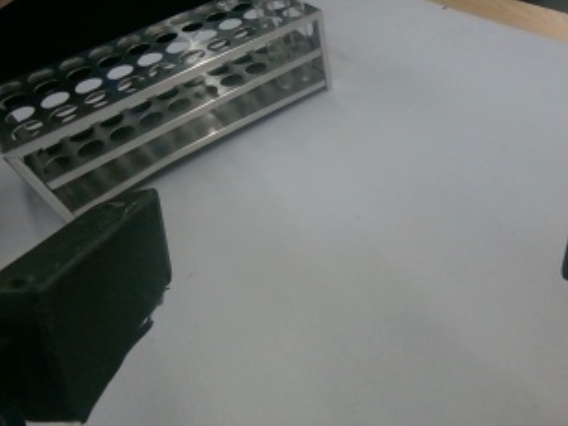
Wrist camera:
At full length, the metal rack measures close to 24 centimeters.
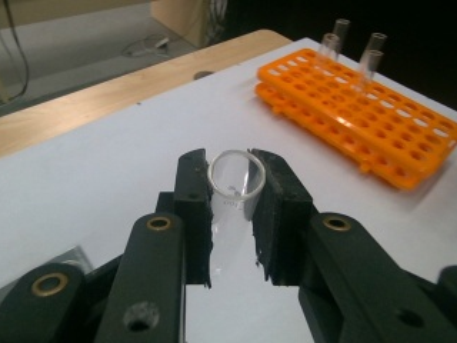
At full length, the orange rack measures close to 24 centimeters.
